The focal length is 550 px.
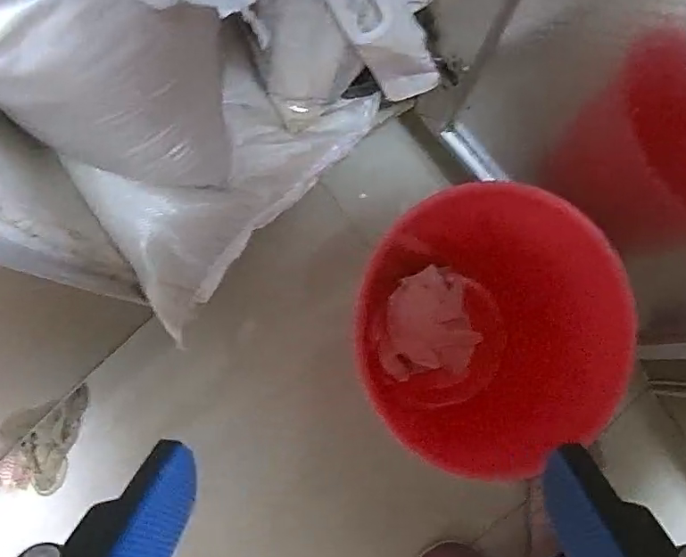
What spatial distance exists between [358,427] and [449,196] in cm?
33.1

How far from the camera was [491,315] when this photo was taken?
610 millimetres

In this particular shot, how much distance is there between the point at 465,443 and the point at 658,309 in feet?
0.72

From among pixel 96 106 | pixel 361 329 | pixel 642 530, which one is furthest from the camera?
pixel 361 329

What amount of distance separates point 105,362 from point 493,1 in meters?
0.57

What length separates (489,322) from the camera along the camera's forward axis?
1.998ft

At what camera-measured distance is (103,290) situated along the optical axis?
400 millimetres

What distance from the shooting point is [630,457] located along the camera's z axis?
58.9cm

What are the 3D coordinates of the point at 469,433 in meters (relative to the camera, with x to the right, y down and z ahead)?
(0.114, 0.140, 0.469)

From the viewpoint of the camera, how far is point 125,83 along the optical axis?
30.0cm

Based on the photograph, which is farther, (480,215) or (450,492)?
(450,492)

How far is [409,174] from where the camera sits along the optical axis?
2.137 ft

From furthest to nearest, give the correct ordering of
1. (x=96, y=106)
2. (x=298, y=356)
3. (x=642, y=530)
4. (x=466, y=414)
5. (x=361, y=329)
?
(x=298, y=356), (x=466, y=414), (x=361, y=329), (x=96, y=106), (x=642, y=530)

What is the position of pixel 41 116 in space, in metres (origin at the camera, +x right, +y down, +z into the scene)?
(-0.194, -0.105, 0.299)

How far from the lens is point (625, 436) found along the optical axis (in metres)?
0.59

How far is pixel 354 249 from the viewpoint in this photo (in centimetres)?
63.8

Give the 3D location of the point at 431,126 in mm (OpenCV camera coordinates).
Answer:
(96, -167, 575)

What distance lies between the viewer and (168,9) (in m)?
0.27

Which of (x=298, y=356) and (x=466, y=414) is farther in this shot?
(x=298, y=356)

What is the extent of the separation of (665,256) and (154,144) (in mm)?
413

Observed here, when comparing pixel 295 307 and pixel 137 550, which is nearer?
pixel 137 550

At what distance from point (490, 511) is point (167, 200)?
505 millimetres

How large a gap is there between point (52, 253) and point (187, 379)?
330mm
